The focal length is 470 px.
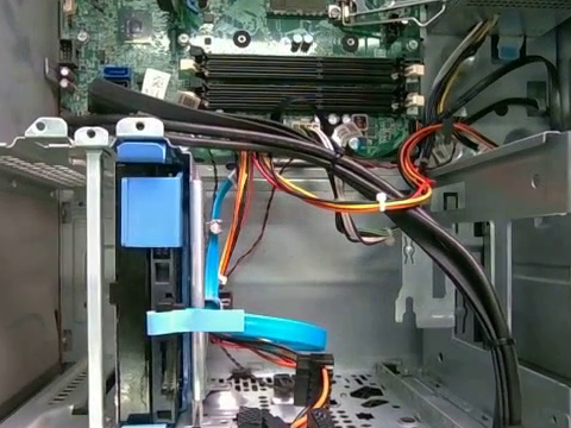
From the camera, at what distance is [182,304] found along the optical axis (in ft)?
0.586

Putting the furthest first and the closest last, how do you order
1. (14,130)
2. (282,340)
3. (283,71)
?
(283,71)
(14,130)
(282,340)

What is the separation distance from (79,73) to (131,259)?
0.627ft

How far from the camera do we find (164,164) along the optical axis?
0.180 m

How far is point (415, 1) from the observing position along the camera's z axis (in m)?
0.320

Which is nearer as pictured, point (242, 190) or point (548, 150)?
point (548, 150)

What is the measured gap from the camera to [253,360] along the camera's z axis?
0.321m

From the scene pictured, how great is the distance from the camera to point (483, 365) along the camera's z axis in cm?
25.5

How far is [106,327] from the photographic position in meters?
0.175

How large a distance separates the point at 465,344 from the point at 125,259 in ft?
0.666

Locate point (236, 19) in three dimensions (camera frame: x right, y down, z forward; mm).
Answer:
(-34, -132, 324)

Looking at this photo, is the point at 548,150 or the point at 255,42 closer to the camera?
the point at 548,150

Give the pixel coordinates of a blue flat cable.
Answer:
[258,329]

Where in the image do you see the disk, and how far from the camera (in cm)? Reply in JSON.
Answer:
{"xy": [154, 309], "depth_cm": 17.3}

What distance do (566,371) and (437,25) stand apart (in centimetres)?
24.5

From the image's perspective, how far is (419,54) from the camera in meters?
0.338

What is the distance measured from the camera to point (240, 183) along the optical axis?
25.8 centimetres

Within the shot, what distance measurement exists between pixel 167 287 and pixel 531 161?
0.555 feet

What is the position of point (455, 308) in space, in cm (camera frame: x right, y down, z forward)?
(10.4, 5.8, 29.1)
